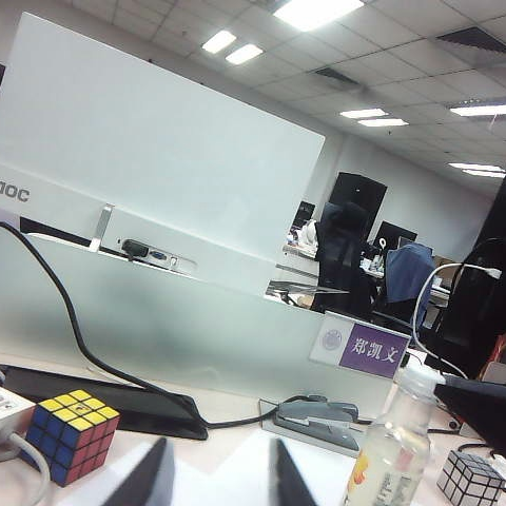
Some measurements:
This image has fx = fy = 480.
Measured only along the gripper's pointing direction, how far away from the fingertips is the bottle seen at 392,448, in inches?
Roughly 10.2in ahead of the tips.
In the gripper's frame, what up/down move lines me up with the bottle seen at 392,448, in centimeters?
You'd move 31.8cm down.
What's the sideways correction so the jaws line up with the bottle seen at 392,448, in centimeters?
Close to 13.0cm right.
